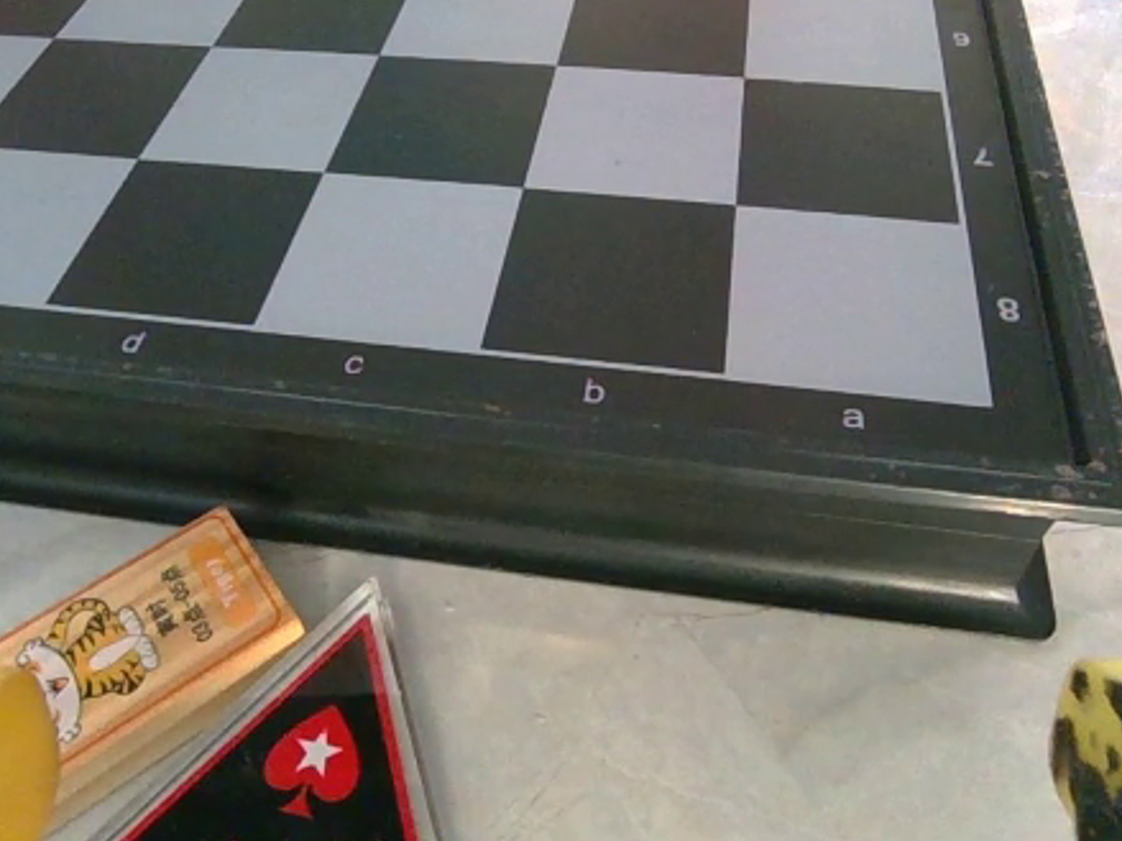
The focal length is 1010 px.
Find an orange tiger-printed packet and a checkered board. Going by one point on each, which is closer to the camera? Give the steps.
Orange tiger-printed packet: at (134, 660), depth: about 16.0 cm
Checkered board: at (573, 162), depth: about 19.4 cm
Compare the depths: 16.0 < 19.4
Answer: orange tiger-printed packet
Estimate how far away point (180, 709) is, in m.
0.157
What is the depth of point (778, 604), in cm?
17.6
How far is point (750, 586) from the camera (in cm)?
17.5
